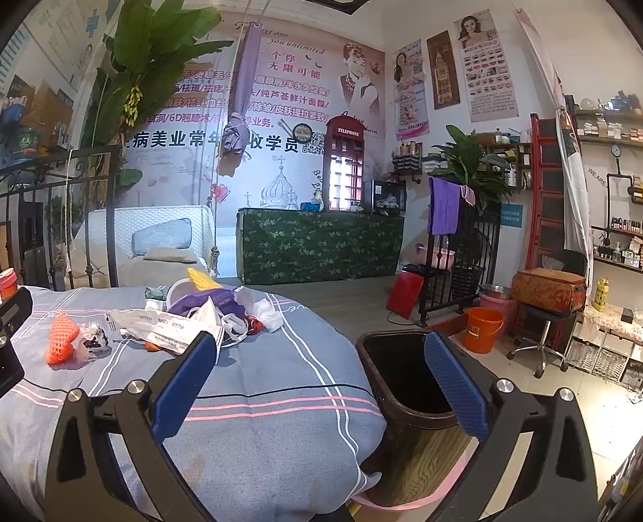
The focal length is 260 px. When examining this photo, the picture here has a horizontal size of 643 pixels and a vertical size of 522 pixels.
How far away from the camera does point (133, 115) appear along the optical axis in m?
1.534

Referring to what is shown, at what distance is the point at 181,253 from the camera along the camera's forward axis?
161.7cm

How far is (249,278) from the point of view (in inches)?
95.00

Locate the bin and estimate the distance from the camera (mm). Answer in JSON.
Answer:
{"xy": [409, 390], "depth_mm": 555}

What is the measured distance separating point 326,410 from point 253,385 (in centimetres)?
9.2

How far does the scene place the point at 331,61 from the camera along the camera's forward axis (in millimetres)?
2783

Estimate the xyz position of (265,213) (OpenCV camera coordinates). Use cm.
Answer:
(-53.5, -45.2, 238.4)

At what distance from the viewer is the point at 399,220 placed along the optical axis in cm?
305.4

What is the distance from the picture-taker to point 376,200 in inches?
118.10

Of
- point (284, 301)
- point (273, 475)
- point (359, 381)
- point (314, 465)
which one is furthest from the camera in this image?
point (284, 301)

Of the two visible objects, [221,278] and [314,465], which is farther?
[221,278]

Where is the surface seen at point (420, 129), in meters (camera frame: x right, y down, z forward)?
(1.238, -1.641, 2.746)

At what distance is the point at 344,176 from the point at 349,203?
35.0 cm

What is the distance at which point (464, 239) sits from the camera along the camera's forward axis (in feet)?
6.738

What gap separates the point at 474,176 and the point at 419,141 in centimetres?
110.6

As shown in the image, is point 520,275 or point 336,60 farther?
point 336,60

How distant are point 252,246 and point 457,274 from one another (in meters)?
1.849

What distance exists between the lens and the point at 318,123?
2877 millimetres
